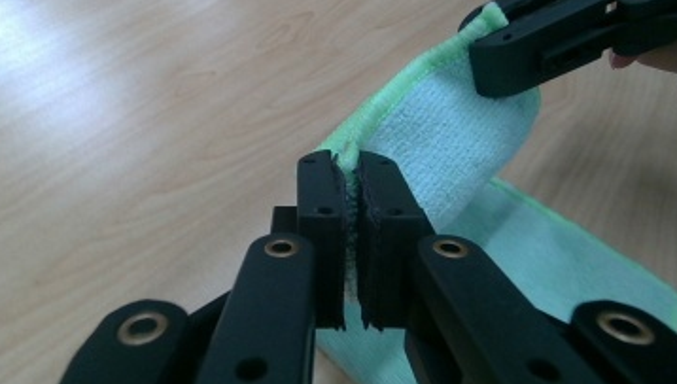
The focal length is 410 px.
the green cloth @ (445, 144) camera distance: 13.6 cm
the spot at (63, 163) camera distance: 20.7 cm
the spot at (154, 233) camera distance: 18.7 cm
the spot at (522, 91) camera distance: 15.8 cm
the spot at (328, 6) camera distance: 32.1 cm
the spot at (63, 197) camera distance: 19.5 cm
